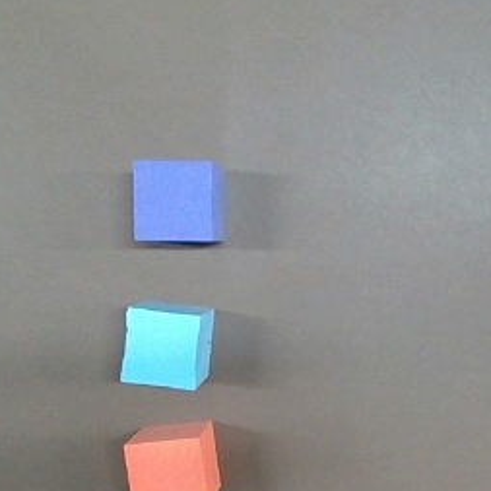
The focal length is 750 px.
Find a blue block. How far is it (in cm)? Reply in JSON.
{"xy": [179, 195], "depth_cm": 55.7}
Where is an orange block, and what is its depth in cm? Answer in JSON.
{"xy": [171, 460], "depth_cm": 59.3}
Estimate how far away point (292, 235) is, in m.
0.623
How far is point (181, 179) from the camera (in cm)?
55.5
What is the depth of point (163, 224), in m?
0.561
